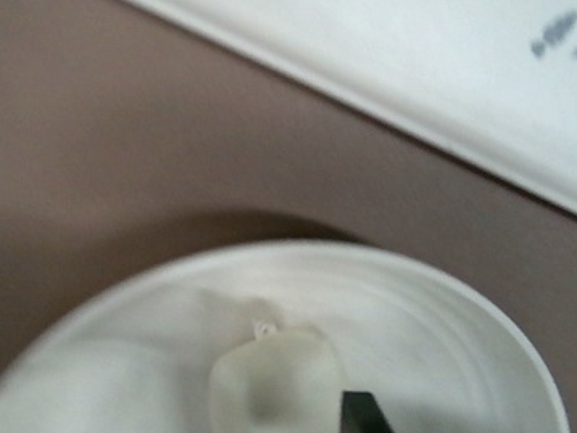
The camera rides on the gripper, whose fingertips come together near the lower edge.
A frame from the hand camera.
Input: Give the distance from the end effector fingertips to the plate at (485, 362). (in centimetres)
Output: 10.7 centimetres.
